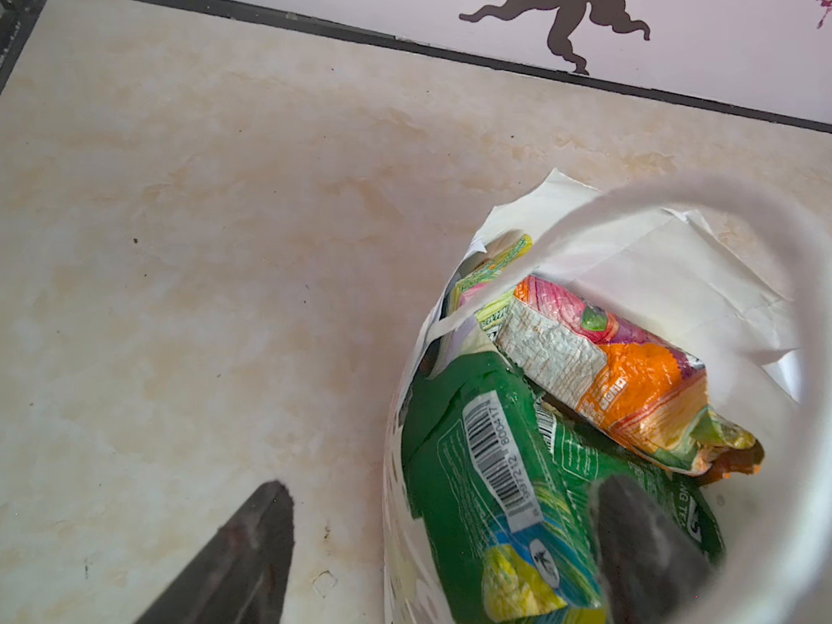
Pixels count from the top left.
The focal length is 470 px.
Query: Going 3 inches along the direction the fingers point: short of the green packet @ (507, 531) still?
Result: No
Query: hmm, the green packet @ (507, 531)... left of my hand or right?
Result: right
